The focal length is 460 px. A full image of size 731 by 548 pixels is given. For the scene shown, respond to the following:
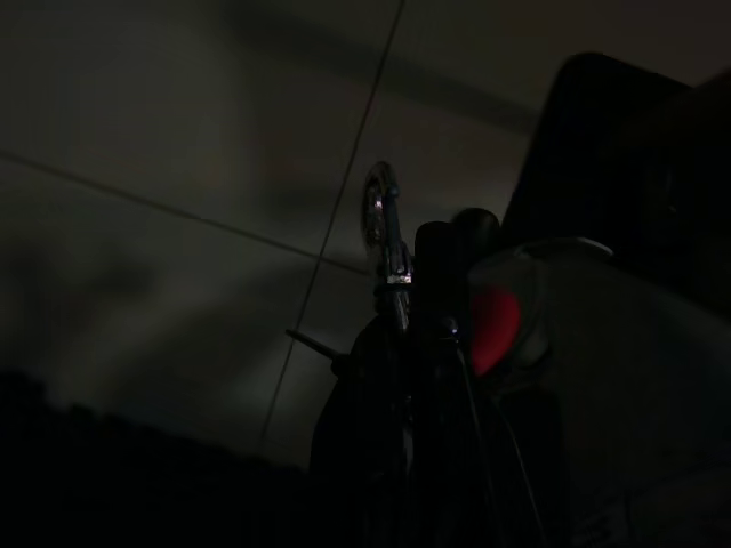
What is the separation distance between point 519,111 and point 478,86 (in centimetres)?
6.4

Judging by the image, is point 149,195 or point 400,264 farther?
point 149,195

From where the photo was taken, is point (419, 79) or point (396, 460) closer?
point (396, 460)

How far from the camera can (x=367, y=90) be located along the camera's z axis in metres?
0.598

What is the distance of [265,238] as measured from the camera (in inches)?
24.78

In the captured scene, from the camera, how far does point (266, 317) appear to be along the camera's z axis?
0.650 metres

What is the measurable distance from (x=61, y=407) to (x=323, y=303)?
0.424 metres

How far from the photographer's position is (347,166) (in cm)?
61.5

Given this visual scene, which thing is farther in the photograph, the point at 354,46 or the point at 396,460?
the point at 354,46

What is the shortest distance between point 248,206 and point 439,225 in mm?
545

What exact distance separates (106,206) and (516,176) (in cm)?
56.2

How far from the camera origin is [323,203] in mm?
623

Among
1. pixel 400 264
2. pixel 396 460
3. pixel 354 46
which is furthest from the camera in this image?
pixel 354 46

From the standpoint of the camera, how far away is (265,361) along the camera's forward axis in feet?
2.175

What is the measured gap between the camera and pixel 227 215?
2.048ft

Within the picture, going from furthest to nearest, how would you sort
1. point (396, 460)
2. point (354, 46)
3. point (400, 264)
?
point (354, 46) > point (400, 264) > point (396, 460)

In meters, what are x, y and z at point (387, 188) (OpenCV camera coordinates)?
(0.005, -0.022, 0.114)

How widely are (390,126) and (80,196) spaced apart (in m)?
0.433

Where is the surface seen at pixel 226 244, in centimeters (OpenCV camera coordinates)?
(-19.3, -4.4, 63.0)

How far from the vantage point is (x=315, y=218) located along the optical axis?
626 millimetres

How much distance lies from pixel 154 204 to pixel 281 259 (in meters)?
0.188

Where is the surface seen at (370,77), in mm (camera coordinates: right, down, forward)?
(6, -261, 594)

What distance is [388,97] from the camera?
1.967 ft
